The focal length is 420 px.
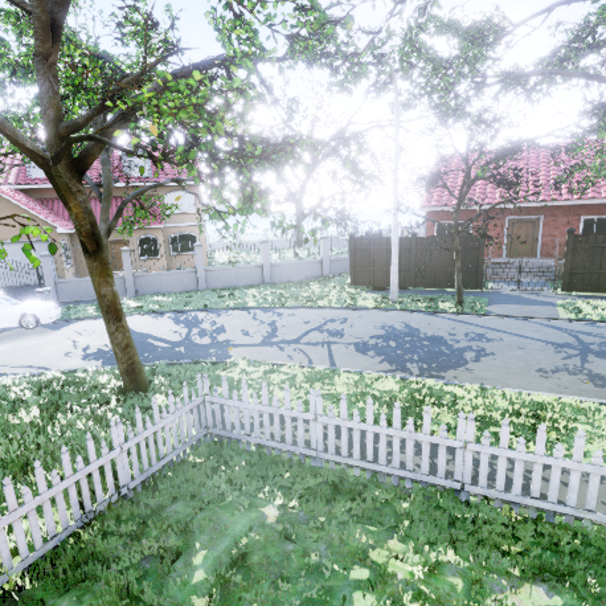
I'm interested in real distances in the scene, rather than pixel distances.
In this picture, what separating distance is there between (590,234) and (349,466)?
637 inches

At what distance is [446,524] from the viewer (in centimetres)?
466

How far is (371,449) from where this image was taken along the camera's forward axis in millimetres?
5764

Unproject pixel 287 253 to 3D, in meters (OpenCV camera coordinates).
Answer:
(-1.49, -4.58, 40.28)

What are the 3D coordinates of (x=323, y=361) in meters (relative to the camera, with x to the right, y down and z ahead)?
(0.53, 1.59, 11.20)

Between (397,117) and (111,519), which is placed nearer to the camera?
(111,519)

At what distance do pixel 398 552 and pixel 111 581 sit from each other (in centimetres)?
296

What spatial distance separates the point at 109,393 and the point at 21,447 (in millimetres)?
2492

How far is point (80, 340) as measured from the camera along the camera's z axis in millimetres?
14084

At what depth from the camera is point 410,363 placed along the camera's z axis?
1083 centimetres

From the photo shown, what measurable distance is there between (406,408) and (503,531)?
341 cm

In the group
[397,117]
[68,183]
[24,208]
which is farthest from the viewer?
[24,208]

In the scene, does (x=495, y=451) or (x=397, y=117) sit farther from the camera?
(x=397, y=117)

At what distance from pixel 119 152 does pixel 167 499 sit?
97.0 ft

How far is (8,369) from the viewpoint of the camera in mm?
11415

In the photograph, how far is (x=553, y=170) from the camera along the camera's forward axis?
77.7 feet

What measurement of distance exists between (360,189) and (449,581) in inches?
219

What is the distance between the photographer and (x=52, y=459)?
20.9 ft

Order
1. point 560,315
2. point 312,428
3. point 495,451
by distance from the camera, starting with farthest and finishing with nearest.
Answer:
point 560,315, point 312,428, point 495,451

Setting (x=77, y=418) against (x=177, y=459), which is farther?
(x=77, y=418)

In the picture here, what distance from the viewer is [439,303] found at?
55.8ft

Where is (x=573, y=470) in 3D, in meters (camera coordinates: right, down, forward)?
(3.03, 1.89, 4.74)

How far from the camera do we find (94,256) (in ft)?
27.7
